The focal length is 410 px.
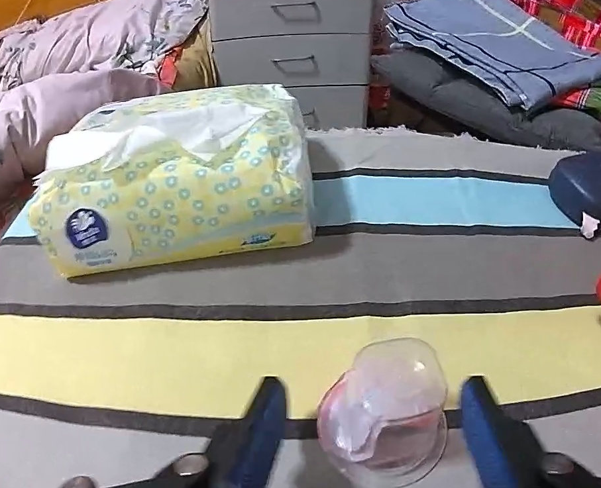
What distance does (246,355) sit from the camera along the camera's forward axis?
152 mm

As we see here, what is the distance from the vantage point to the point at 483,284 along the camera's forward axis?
0.561 feet

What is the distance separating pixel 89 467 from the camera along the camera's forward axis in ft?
0.389

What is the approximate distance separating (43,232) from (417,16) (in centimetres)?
65.9

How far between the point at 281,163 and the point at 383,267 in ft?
0.214

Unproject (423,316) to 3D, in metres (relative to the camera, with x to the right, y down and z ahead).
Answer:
(0.050, 0.030, 0.160)

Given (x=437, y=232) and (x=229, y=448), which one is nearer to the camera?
(x=229, y=448)

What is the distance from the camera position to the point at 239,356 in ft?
0.499

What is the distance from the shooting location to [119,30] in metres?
0.787

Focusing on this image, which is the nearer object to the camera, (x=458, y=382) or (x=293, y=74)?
(x=458, y=382)

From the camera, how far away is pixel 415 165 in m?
0.242

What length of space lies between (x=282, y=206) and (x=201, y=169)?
0.123 feet

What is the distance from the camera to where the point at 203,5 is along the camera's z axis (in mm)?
870

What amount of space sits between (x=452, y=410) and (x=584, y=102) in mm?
493

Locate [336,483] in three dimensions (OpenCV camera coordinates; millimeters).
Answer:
(9, 76, 114)

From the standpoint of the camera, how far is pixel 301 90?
95.5cm

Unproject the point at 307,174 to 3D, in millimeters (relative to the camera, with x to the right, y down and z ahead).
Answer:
(3, -30, 178)

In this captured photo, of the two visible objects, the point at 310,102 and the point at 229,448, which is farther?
the point at 310,102

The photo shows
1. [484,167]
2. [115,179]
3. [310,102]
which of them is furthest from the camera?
[310,102]

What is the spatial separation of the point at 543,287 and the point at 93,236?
0.209m

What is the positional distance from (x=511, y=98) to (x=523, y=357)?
40.7 cm

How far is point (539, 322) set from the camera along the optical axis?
0.152m

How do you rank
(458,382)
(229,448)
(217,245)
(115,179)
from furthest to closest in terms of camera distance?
(217,245), (115,179), (458,382), (229,448)
